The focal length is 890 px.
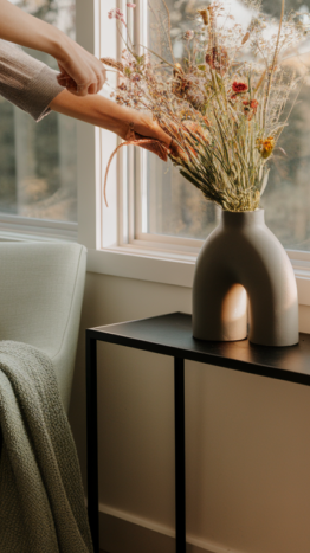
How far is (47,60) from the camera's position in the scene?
280cm

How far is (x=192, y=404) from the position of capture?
2.35 m

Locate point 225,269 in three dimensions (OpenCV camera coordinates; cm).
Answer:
(15, -2, 190)

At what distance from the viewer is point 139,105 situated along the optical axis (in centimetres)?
191

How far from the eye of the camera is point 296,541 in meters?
2.13

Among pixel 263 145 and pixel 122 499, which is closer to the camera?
pixel 263 145

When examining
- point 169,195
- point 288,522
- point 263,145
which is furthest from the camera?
point 169,195

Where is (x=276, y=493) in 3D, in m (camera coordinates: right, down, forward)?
(0.29, 0.52, 2.16)

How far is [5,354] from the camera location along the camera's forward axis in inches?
82.0

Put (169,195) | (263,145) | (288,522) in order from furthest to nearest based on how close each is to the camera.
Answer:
(169,195) → (288,522) → (263,145)

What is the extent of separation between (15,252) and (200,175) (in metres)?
0.79

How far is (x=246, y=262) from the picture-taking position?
1.86 m

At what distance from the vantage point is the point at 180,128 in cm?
186

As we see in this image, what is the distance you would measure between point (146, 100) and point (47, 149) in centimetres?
100

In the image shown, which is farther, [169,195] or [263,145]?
[169,195]

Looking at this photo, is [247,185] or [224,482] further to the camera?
[224,482]

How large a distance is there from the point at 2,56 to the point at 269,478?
1169mm

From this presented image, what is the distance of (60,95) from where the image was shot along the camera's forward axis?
6.46 feet

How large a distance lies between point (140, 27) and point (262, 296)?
1.01 m

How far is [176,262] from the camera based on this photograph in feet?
7.65

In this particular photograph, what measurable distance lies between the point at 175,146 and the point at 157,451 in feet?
3.01

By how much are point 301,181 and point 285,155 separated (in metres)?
0.08

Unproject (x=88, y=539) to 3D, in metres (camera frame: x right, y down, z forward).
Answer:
(-0.16, 0.62, 2.15)
